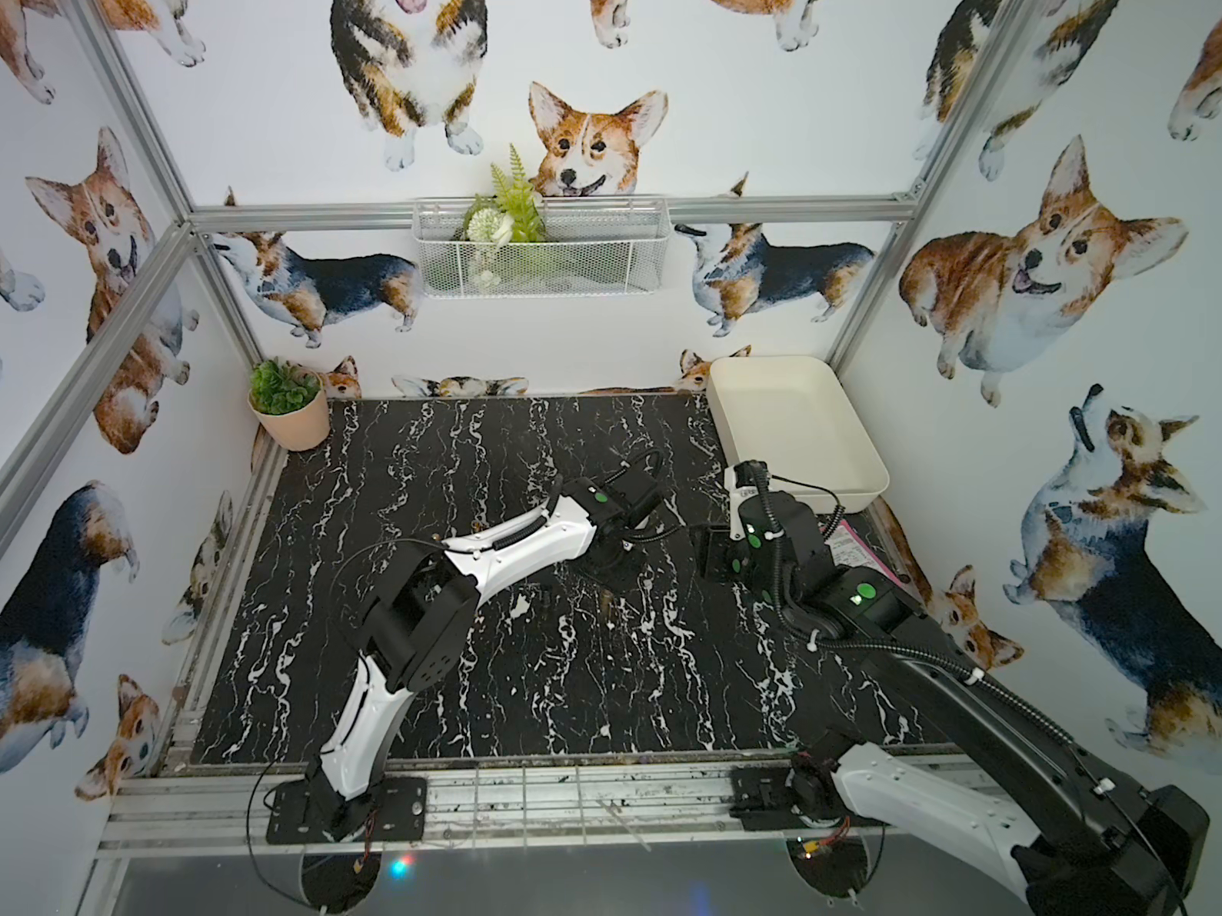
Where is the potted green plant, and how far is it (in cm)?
(287, 398), 104.7 cm
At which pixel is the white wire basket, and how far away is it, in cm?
(617, 244), 85.5 cm
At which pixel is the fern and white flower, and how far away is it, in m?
(511, 216), 0.831 m
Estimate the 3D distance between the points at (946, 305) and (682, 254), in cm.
42.4
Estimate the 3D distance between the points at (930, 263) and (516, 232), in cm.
69.5
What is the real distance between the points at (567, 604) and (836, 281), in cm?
77.7
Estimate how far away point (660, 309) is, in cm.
112.1
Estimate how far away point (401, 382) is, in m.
1.25
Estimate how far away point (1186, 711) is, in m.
0.59
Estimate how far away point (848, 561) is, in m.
0.98
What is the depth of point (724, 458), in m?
1.12
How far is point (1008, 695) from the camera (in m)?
0.46
